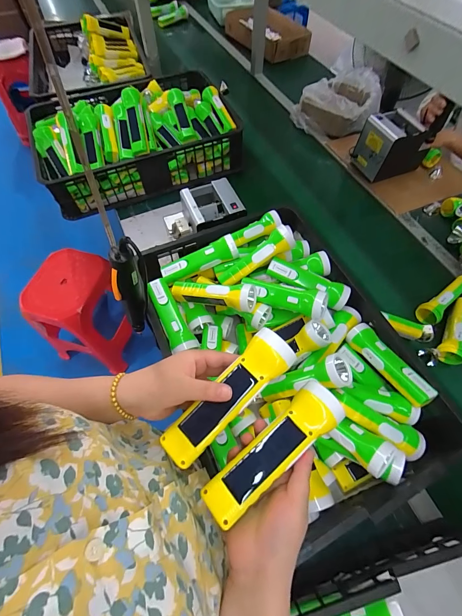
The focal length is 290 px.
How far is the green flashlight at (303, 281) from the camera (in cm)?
60.6
